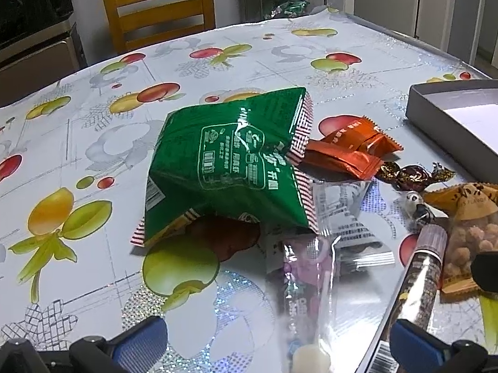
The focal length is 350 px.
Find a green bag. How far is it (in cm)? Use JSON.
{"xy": [232, 164], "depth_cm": 18.7}
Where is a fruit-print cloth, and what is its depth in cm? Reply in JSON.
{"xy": [83, 159], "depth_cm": 32.3}
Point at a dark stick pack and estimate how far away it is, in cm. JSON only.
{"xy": [413, 304], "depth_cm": 17.9}
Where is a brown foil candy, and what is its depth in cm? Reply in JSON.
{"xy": [413, 175], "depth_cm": 25.7}
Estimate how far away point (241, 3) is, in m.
1.301
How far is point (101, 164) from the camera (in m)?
0.313
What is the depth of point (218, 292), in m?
0.210
